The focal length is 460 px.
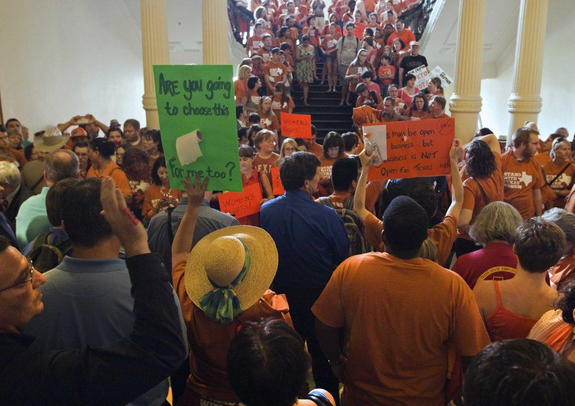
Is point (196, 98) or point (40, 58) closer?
point (196, 98)

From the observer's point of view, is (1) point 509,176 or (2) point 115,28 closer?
(1) point 509,176

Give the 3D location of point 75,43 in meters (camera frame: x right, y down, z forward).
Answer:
(-5.31, -3.99, 11.67)

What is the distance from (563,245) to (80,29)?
41.4 feet

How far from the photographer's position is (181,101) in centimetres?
252

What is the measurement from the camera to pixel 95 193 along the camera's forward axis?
68.9 inches

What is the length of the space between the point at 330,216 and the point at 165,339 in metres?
1.99

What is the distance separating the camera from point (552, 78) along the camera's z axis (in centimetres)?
1426

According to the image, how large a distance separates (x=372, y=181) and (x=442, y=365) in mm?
2450

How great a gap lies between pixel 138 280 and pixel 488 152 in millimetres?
3461

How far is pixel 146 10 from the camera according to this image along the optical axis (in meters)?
8.86

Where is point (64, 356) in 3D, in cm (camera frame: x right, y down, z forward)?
(-57, 39, 118)

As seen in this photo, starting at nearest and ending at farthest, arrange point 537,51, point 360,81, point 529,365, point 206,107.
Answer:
point 529,365 → point 206,107 → point 537,51 → point 360,81

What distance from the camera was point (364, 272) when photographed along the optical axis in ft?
6.71

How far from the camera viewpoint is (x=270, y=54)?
11008 mm

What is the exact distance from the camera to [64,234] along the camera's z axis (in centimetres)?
238

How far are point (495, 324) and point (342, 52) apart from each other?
35.6 feet

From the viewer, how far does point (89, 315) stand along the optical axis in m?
1.61

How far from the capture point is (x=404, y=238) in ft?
6.58

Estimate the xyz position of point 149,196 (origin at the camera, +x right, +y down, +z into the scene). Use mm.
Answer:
(-1253, -54, 4231)

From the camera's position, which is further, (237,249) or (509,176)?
(509,176)

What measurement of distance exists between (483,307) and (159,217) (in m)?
1.94

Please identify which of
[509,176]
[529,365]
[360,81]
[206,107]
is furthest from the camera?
[360,81]
